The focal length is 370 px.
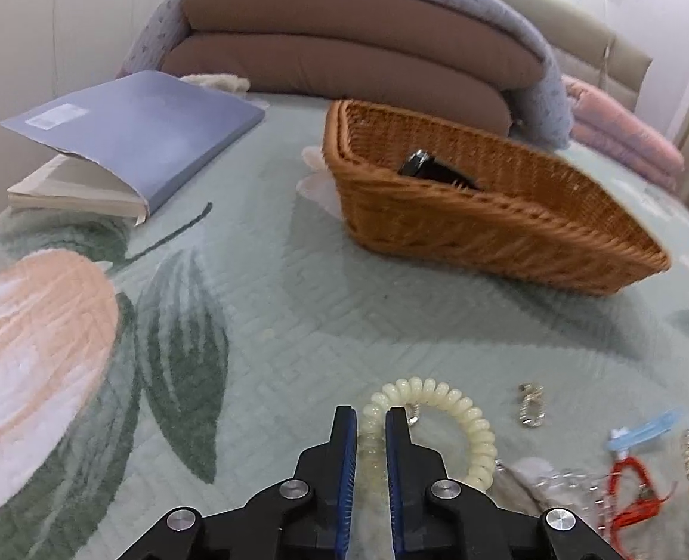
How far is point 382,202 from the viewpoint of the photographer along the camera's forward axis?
0.635ft

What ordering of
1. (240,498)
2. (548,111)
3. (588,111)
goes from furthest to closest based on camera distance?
(588,111), (548,111), (240,498)

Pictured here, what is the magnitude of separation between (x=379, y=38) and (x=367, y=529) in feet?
2.028

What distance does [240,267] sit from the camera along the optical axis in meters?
0.208

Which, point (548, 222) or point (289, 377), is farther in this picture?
point (548, 222)

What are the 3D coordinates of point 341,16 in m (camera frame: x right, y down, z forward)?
(-0.014, -0.416, 0.470)

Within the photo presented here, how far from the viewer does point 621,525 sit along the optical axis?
4.41 inches

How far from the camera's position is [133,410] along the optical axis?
0.129 m

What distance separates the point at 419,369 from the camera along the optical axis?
173 mm

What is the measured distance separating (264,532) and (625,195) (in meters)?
0.887

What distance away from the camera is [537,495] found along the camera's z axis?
0.418 ft

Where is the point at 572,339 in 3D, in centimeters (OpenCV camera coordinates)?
(15.4, 3.7, 21.2)

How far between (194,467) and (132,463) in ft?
0.087

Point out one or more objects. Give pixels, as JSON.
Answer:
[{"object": "cream hair tie", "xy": [429, 426]}]

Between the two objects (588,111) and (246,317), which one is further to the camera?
(588,111)

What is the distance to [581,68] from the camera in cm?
130.7

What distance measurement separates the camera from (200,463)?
12.0cm

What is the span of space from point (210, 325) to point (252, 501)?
115 millimetres
